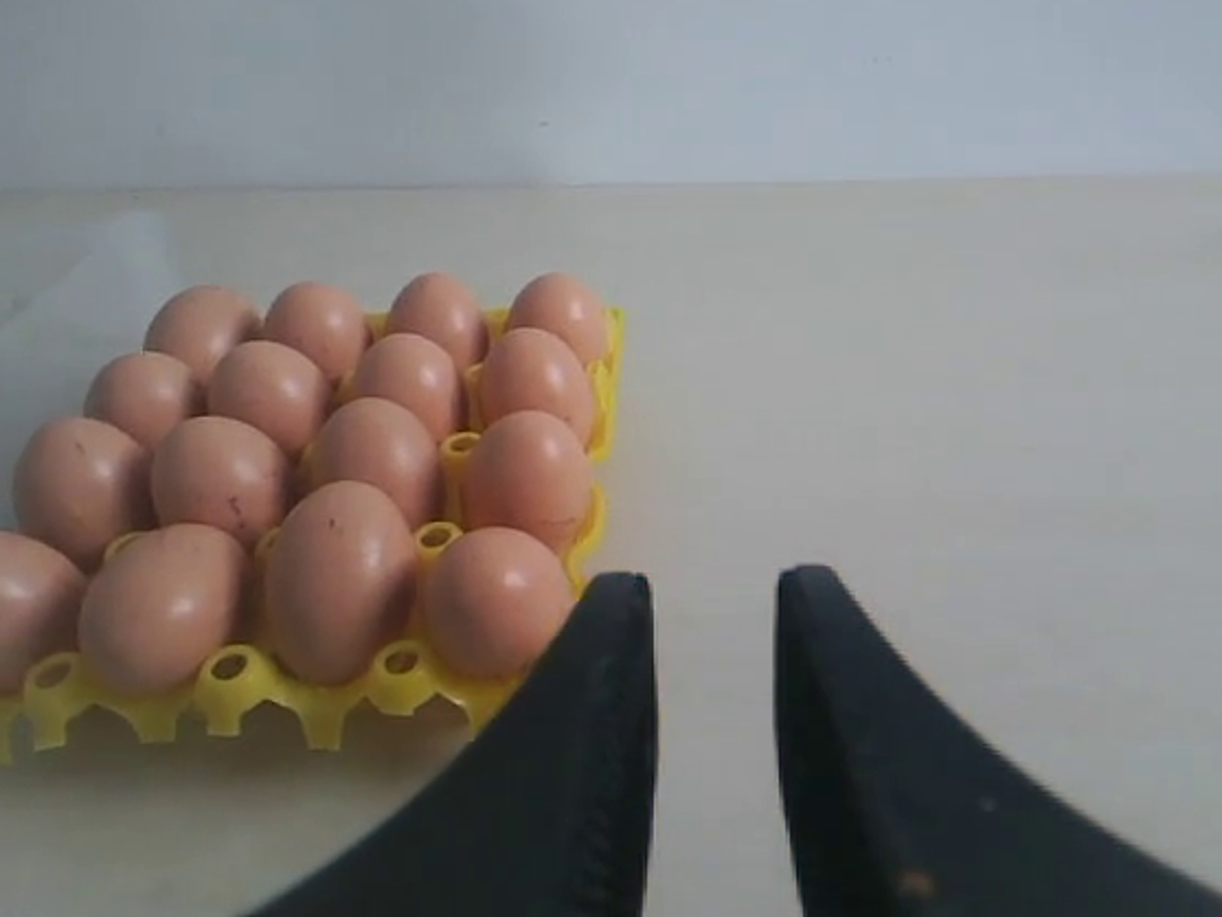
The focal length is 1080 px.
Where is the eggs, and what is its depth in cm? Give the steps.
Position in the image: (376, 448)
Endpoints: (316, 438), (440, 475)
Size in the image = √((440 − 316)² + (475 − 438)²) = 129 px
True size ≈ 4.1 cm
Distance from the camera = focal length × true size / size in the image = 1080 × 4.1 / 129 = 34.3 cm
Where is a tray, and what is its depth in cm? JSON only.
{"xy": [308, 707], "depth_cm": 31.1}
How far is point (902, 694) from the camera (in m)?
0.089
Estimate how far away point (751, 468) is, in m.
0.448
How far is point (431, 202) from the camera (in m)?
0.691
